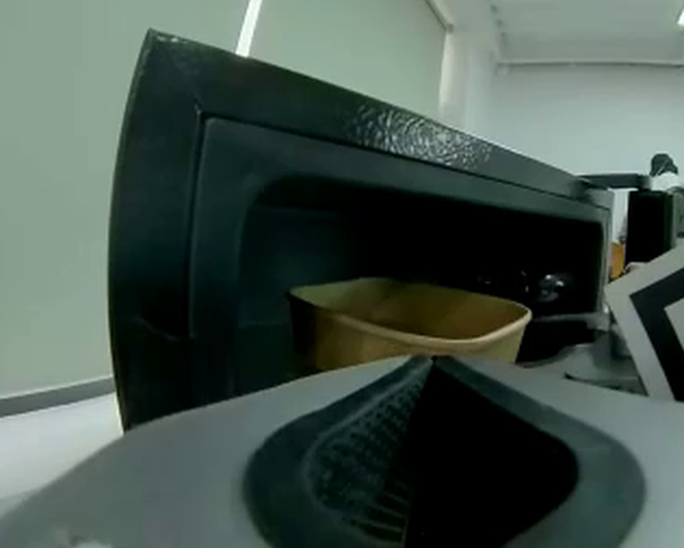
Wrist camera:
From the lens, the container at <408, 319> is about 0.30 m away.
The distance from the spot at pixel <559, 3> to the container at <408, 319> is 3.10 m.
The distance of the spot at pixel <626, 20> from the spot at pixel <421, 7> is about 1.94 m.
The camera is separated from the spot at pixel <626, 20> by 1.55 m.
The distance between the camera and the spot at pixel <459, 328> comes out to 0.25 m.
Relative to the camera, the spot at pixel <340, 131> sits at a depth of 0.11 m.
